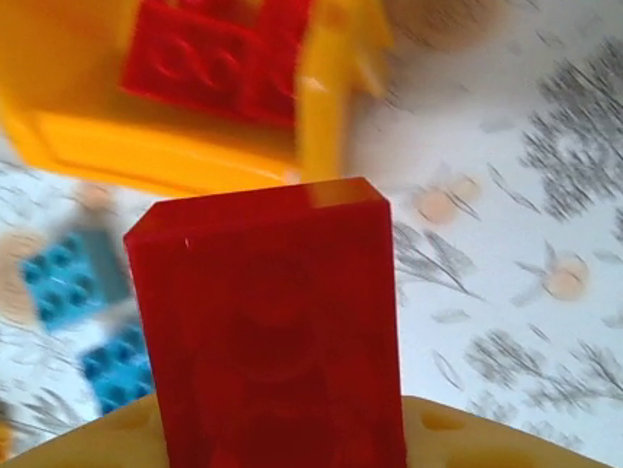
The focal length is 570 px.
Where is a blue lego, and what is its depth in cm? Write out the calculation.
Location: (73, 280)
Edges: (32, 295), (116, 257)
Apparent span = √((116 - 32)² + (295 - 257)²) = 92 px
Real span ≈ 3.5 cm
Depth = focal length · real span / apparent span = 570 · 3.5 / 92 = 21.7 cm
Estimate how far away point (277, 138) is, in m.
0.18
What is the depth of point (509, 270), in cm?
18.8
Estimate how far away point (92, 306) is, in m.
0.21
